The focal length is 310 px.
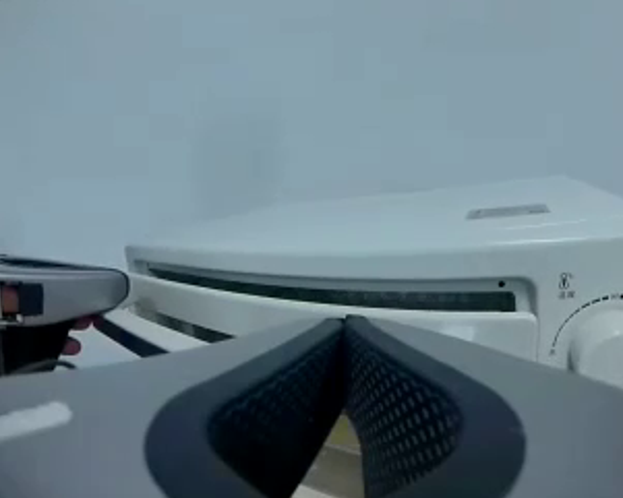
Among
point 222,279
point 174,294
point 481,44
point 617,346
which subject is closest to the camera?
point 617,346

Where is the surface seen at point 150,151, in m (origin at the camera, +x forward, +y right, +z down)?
(0.959, -0.544, -0.299)

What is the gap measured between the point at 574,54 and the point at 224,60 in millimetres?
1287

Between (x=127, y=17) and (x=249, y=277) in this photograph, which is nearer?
(x=249, y=277)

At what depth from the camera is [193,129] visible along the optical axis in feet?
3.06

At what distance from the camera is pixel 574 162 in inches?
34.41

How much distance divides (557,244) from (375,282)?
0.09 metres

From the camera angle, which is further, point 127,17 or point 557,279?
point 127,17

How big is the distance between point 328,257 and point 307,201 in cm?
79.9

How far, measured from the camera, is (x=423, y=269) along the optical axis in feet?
0.49

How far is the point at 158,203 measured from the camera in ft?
3.27

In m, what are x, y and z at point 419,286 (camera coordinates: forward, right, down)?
(0.154, 0.053, 0.020)

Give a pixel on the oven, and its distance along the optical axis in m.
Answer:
(410, 253), 0.150 m

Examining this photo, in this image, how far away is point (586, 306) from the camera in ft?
0.36

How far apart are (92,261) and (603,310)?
1.33 metres

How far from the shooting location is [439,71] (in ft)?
2.75

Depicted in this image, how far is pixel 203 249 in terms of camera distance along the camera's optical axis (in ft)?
0.78

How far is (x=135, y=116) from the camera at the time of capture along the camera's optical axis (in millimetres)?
935
